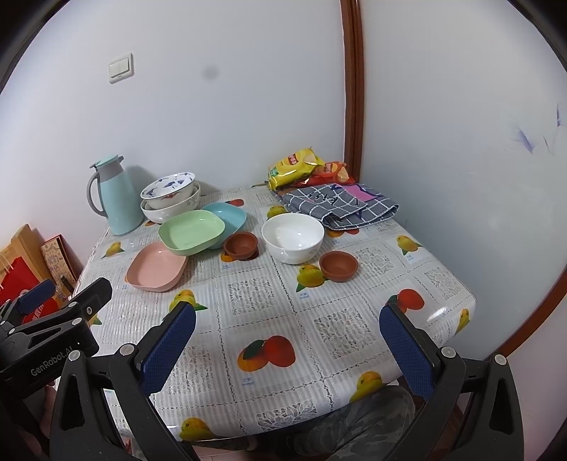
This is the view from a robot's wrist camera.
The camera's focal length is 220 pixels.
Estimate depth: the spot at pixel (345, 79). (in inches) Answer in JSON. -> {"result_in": 25.1}
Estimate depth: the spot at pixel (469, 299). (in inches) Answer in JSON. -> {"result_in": 12.6}
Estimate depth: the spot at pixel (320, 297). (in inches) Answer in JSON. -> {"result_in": 14.2}
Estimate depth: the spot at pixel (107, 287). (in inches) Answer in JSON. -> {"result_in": 4.7}
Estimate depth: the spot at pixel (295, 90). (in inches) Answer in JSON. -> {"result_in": 24.6}
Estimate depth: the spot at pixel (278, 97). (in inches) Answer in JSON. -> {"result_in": 24.5}
